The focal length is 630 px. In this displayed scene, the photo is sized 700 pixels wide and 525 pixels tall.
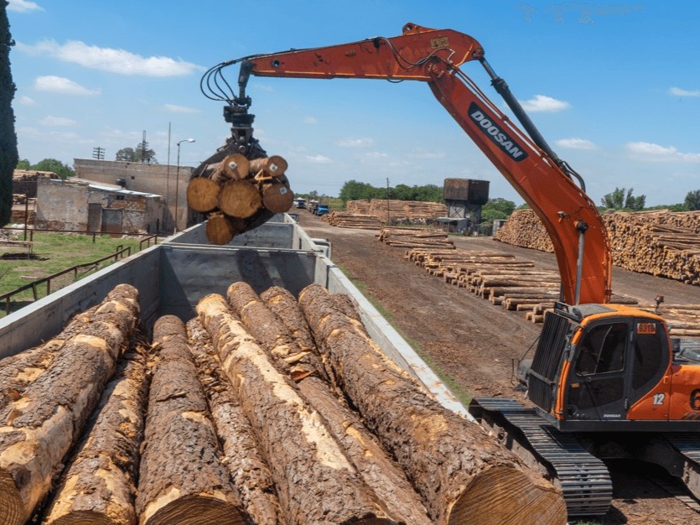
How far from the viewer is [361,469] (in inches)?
168

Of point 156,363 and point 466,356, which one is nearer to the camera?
point 156,363

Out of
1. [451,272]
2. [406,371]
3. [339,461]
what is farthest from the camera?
[451,272]

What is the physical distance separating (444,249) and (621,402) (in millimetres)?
21592

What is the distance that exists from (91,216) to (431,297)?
20.8 metres

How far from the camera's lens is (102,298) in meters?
7.99

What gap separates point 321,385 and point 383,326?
1.42m

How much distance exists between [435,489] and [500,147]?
579cm

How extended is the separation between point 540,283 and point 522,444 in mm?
12772

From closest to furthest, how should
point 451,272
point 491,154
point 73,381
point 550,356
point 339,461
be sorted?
point 339,461, point 73,381, point 550,356, point 491,154, point 451,272

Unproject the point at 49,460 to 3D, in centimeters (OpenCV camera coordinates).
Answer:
(-179, 117, 370)

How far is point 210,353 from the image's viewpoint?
265 inches

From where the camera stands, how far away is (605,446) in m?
7.08

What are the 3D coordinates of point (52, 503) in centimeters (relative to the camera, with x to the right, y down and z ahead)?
(-173, 140, 362)

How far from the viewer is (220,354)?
21.1ft

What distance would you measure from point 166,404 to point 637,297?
1800 centimetres

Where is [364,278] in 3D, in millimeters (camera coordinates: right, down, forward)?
(467, 540, 20849)

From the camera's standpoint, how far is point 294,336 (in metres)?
6.97

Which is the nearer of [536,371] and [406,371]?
[406,371]

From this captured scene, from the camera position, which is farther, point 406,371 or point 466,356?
point 466,356

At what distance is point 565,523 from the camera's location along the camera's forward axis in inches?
156

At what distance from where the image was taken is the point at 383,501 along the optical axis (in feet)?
13.0

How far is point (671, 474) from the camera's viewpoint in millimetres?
6931
